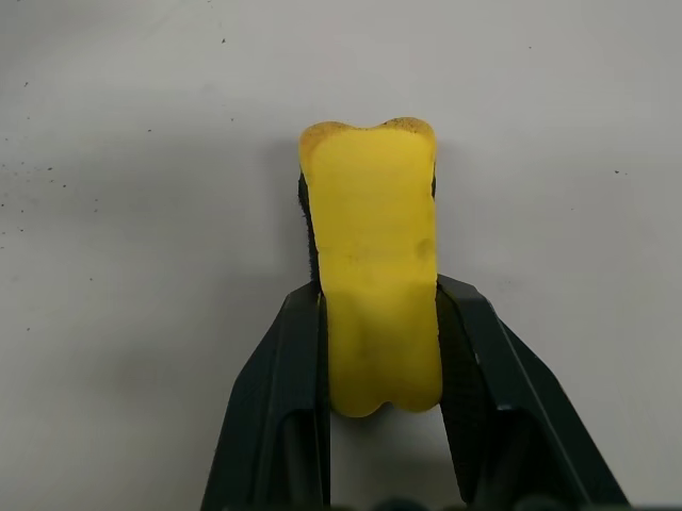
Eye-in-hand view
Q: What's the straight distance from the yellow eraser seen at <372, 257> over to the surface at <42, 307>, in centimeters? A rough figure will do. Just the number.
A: 8
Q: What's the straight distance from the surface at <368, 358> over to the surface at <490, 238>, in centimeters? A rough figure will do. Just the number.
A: 6
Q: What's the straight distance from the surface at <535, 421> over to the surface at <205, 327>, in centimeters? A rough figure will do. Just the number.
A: 8
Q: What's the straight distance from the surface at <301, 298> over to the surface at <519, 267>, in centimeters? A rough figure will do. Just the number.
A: 7
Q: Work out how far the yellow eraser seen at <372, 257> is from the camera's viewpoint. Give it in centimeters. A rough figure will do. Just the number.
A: 9
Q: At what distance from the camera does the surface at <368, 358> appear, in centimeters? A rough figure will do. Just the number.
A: 8
